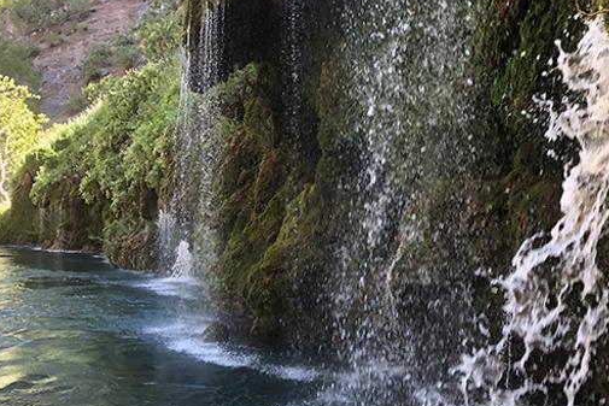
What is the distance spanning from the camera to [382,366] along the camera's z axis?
729 centimetres

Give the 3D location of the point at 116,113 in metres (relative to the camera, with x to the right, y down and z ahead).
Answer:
(-5.62, -2.69, 20.78)

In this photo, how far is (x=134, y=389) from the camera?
7.49m

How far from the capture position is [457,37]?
21.8 ft

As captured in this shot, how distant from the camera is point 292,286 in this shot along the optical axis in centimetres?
862

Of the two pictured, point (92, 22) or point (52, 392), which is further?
point (92, 22)

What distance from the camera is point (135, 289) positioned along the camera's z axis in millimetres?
14183

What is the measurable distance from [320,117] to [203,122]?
432 centimetres

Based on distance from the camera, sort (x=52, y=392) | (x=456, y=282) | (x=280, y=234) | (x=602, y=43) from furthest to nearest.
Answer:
(x=280, y=234) → (x=52, y=392) → (x=456, y=282) → (x=602, y=43)

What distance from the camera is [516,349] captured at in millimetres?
5449

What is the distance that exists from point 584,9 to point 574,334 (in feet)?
7.83

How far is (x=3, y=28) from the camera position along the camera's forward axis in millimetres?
46394

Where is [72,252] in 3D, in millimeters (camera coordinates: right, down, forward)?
(-7176, 1527, 21808)

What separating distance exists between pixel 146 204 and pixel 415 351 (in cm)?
1213

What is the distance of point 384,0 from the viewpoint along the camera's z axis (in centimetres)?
771

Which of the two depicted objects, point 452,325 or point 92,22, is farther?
point 92,22

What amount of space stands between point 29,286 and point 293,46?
8322mm

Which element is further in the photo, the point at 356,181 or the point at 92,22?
the point at 92,22

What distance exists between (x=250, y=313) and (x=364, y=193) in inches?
104

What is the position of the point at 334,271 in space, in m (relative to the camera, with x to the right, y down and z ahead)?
(0.37, 0.84, 8.28)

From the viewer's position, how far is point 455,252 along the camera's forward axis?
6265 mm

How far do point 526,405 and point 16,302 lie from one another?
10.0m

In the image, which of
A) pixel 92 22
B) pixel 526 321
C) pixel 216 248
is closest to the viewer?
pixel 526 321
